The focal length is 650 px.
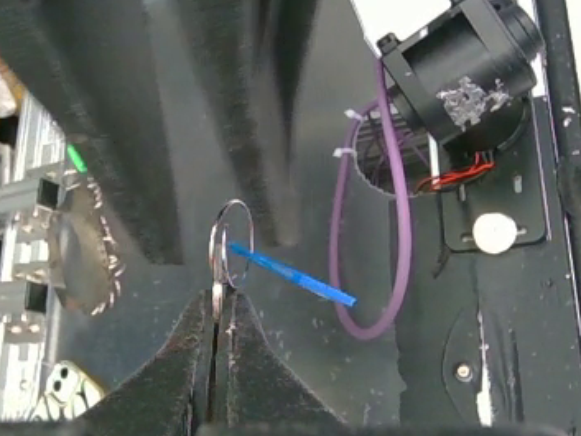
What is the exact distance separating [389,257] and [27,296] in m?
0.384

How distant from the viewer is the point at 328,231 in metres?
0.536

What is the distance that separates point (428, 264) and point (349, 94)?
16.7cm

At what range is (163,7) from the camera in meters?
0.710

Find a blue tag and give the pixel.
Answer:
[288, 270]

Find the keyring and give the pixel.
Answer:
[229, 241]

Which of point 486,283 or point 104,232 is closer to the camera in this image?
point 486,283

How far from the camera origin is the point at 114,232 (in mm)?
648

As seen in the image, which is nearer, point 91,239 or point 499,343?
point 499,343

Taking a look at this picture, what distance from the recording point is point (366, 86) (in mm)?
557

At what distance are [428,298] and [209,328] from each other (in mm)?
383

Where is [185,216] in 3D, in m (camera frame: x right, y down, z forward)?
(-0.101, -0.002, 0.612)

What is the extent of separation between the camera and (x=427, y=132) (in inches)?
15.49

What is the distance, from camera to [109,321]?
2.043 feet

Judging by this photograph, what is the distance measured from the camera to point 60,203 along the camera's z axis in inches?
27.56

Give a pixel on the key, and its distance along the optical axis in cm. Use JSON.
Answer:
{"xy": [216, 300], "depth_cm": 13.7}

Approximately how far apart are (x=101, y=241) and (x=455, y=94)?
0.413m

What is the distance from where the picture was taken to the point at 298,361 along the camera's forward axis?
1.698ft

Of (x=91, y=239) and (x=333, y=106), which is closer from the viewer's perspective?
(x=333, y=106)

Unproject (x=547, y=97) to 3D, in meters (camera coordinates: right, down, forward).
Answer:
(0.187, -0.088, 0.484)
